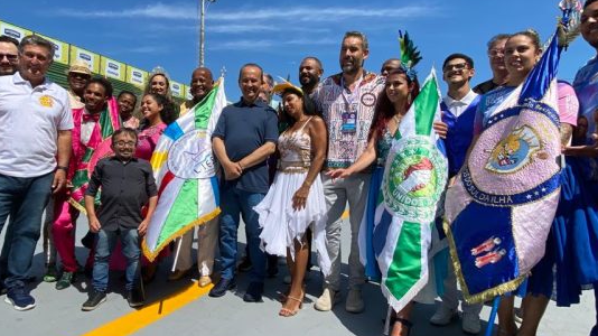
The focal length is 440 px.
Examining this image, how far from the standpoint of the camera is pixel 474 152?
8.86 feet

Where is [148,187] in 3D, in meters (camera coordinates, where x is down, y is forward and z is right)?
(0.16, 3.53, -1.22)

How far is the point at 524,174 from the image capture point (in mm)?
2422

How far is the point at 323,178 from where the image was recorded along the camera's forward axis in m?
3.54

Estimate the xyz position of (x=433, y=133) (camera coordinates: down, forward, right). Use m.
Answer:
(-0.23, 3.03, 0.89)

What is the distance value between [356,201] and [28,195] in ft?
8.13

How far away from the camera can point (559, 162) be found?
7.84 feet

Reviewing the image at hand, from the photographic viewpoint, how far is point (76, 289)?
358cm

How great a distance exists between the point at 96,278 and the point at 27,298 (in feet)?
1.62

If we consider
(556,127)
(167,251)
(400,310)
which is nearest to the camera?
(556,127)

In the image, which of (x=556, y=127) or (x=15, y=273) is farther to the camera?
(x=15, y=273)

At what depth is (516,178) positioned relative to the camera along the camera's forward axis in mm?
2446

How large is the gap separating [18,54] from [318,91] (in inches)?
101

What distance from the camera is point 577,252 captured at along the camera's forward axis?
2.35 m

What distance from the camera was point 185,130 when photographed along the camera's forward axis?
3.88 metres

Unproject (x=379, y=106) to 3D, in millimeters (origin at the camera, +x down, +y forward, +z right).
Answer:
(-466, 3409, 600)

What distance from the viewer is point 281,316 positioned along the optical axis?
126 inches

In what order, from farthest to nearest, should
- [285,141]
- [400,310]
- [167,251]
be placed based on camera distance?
1. [167,251]
2. [285,141]
3. [400,310]

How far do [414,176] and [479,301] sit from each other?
816 mm

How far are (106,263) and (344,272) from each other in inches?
86.6

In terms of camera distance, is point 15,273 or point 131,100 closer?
point 15,273

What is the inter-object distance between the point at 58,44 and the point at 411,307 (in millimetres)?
23070

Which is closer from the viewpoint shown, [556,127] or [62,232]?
[556,127]
